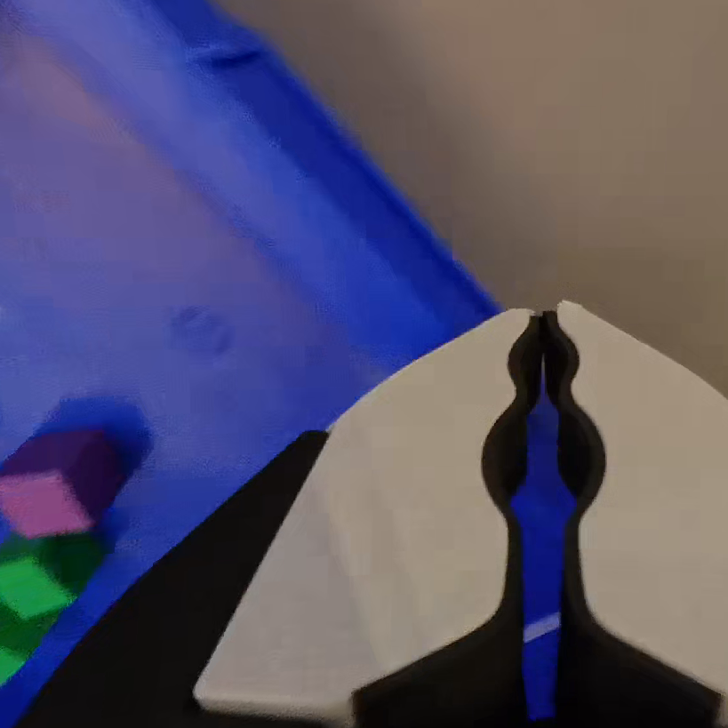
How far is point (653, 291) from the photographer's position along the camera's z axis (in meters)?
0.169

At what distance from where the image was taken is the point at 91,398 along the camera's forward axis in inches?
8.67

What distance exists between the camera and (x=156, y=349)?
20.7 centimetres

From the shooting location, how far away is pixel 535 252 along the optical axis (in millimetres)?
171

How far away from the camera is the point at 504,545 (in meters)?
0.076

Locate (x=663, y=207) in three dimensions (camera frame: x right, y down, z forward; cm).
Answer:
(7.2, -3.7, 15.8)

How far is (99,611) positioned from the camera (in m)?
0.268

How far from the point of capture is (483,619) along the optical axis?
69 millimetres

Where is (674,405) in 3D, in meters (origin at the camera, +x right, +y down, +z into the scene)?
(0.043, 0.006, 0.091)

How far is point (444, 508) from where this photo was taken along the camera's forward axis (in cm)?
8.2

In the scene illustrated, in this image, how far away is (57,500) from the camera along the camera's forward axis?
20.9 centimetres
